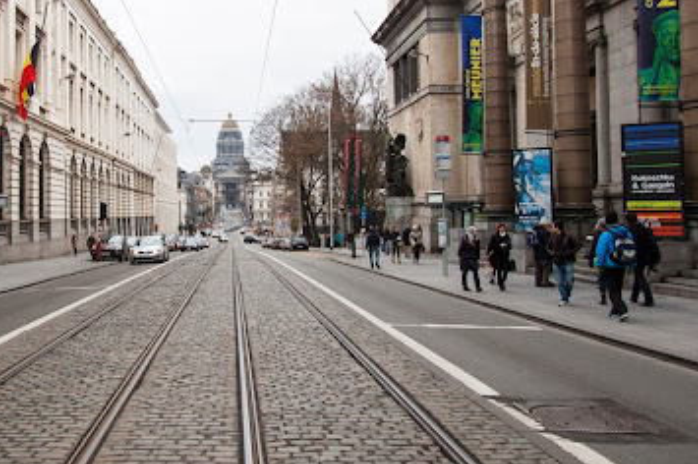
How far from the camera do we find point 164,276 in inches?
1038

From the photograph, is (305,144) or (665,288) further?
(305,144)

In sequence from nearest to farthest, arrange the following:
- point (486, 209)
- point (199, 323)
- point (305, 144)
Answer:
point (199, 323), point (486, 209), point (305, 144)

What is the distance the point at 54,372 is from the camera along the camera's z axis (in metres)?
8.53

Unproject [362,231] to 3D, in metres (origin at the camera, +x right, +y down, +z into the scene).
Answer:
(0.91, -0.12, 58.38)

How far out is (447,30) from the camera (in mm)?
41835

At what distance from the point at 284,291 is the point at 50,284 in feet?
27.6

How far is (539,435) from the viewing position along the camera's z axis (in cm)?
651

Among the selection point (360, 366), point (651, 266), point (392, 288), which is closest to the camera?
point (360, 366)

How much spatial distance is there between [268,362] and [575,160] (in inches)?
626

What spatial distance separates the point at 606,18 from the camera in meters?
26.3

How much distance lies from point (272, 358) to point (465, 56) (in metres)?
22.0

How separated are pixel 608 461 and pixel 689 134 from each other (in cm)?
1354

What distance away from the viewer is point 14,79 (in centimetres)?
3647

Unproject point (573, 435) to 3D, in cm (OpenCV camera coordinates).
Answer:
(177, 163, 658)

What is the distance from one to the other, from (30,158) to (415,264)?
2090cm

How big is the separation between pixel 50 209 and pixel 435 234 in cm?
2192

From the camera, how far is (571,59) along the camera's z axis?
22.7 meters

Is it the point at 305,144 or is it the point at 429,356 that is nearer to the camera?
the point at 429,356

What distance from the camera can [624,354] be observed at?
10.8 meters

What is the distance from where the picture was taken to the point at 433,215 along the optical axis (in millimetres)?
43271

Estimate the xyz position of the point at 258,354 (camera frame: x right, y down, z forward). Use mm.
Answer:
(-1201, 1603, 10022)

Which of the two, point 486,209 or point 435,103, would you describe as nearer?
point 486,209
